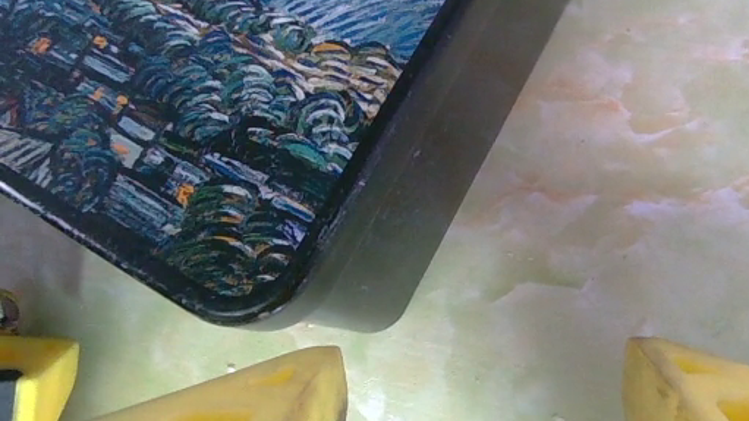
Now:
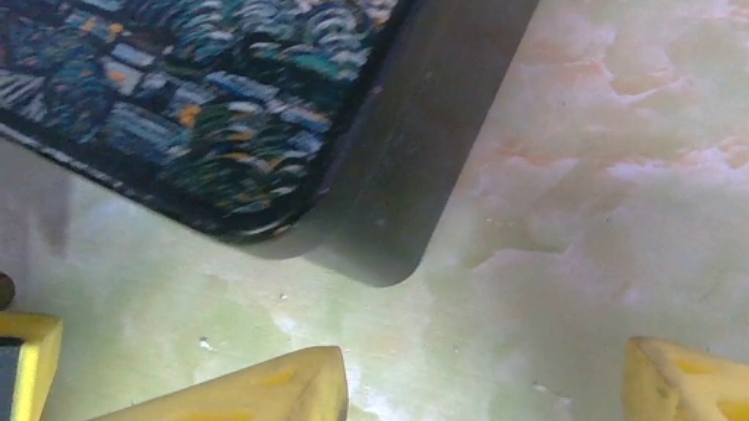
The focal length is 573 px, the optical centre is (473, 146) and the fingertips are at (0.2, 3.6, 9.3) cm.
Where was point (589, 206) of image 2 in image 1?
[607, 242]
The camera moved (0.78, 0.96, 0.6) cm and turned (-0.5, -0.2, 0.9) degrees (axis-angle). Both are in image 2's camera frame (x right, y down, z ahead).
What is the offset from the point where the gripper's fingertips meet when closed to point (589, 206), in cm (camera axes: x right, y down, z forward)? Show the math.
In image 1: (607, 242)
Lens distortion: small
Without the rotation = (607, 242) rotated by (0.5, 0.2, -0.9) degrees = (610, 235)
Shift in y = 235 - 206 = 29 px
Pixels from centre = 235 - 146 = 89 px
Depth = (focal length * move down - pixels from centre * move ahead) / shift = (573 * 0.96 - 89 * 0.6) / 29 = (550.08 - 53.4) / 29 = 496.68 / 29 = 17.1 cm
Right of the camera = (x - centre x) * depth / focal length = (589 - 473) * 17.1 / 573 = 3.5 cm
Down from the camera = (y - centre y) * depth / focal length = (206 - 146) * 17.1 / 573 = 1.8 cm
Offset = (right, down, depth) - fingertips = (3.5, 1.8, 17.1) - (0.2, 3.6, 9.3) = (3.3, -1.8, 7.8) cm
Between the fingers? no
